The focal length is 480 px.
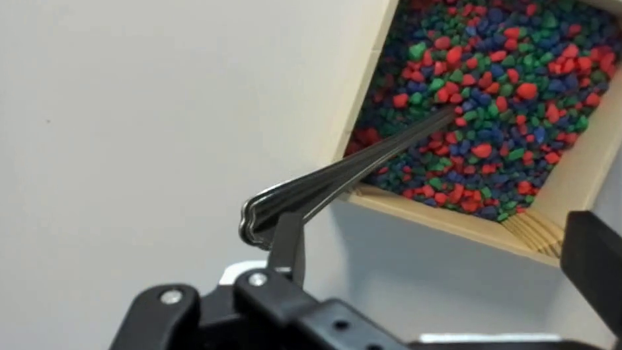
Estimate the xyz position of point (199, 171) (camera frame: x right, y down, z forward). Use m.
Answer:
(-0.064, -0.002, 0.286)

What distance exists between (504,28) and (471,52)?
1.9 centimetres

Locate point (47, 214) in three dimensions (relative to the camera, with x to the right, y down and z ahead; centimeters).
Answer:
(-15.0, 2.2, 29.0)

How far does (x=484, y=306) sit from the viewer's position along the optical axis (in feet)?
1.026

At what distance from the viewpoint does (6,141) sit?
280 mm

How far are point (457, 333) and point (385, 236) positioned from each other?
0.280 ft

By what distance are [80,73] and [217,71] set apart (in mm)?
73

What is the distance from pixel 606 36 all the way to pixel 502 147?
0.074 metres

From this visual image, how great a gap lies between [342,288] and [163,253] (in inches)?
4.35

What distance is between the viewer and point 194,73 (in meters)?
0.274

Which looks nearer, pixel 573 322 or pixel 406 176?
pixel 406 176

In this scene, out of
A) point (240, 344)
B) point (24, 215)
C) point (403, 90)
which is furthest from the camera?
point (24, 215)

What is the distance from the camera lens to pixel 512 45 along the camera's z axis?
0.748 ft

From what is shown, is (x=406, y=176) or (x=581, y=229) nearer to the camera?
(x=581, y=229)

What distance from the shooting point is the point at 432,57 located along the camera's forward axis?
0.768 feet

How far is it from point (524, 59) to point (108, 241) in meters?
0.251

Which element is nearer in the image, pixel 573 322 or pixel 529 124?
pixel 529 124

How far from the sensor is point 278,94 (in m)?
0.277

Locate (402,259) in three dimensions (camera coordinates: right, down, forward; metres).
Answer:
(0.058, 0.053, 0.303)

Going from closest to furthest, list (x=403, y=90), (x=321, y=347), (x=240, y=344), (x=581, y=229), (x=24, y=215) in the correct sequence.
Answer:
(x=321, y=347) → (x=240, y=344) → (x=581, y=229) → (x=403, y=90) → (x=24, y=215)

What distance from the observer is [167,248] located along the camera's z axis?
0.297m

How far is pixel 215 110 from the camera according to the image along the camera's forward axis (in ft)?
0.914

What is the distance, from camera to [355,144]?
0.834ft
